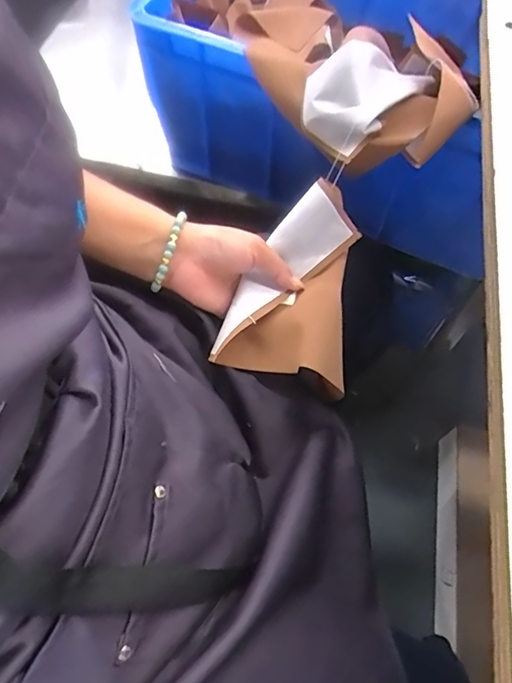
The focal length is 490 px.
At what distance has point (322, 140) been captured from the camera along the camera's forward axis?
1.530ft

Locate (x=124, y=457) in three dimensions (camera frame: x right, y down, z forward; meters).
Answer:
(-0.082, 0.073, 0.307)

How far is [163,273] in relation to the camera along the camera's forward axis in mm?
401

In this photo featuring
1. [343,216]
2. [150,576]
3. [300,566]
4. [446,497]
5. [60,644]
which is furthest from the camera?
[446,497]

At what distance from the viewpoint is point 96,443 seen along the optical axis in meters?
0.283

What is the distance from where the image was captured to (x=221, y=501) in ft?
1.259

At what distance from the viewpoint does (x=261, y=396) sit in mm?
445

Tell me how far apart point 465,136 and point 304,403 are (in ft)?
1.005

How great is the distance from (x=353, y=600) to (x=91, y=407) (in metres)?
0.310

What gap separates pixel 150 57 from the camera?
567mm

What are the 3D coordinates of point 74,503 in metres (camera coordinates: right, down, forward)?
(-0.098, 0.087, 0.265)

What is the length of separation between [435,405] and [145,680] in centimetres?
89.7

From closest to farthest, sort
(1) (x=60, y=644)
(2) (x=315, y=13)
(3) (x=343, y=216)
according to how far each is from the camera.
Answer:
(1) (x=60, y=644) → (3) (x=343, y=216) → (2) (x=315, y=13)

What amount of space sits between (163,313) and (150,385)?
82 mm

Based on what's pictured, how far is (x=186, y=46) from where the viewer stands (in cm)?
53.8

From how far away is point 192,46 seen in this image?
53.6 cm

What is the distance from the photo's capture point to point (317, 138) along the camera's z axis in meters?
0.469

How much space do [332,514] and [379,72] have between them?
0.426m

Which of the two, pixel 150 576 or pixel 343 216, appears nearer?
pixel 150 576

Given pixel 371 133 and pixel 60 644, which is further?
pixel 371 133

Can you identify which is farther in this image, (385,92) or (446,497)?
(446,497)

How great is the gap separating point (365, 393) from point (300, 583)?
833mm

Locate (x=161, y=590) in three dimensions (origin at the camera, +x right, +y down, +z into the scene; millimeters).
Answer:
(-61, 162, 319)
